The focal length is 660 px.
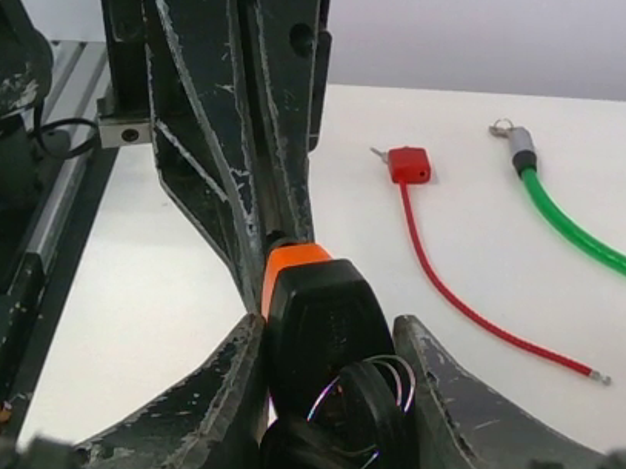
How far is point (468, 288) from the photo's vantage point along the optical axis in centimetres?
46.7

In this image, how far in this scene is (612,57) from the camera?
2.573ft

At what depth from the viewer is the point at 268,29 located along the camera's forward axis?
18.4 centimetres

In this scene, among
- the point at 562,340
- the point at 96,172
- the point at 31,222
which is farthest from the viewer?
the point at 96,172

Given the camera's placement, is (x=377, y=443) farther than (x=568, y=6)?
No

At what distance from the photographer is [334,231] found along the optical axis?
509 millimetres

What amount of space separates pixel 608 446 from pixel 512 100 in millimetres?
437

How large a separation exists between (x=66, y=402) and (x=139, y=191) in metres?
0.208

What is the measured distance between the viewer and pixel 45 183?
51.6cm

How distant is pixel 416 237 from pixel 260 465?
40.6cm

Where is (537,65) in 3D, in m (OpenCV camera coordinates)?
(0.269, -0.202, 0.787)

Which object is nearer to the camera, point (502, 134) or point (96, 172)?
point (96, 172)

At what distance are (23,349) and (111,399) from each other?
0.073 metres

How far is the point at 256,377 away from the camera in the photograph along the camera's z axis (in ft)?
0.364

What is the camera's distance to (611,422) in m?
0.381

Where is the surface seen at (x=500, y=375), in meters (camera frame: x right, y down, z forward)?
(0.116, 0.087, 0.404)

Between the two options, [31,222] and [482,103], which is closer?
[31,222]

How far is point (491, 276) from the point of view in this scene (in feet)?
1.570

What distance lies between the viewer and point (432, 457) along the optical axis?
7.0cm

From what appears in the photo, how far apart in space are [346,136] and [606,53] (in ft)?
1.231

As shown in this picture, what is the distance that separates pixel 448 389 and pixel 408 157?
48.6 cm

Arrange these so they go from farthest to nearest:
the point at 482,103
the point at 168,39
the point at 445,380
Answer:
the point at 482,103 > the point at 168,39 > the point at 445,380

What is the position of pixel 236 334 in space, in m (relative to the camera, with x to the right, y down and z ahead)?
(-0.015, 0.019, 0.127)
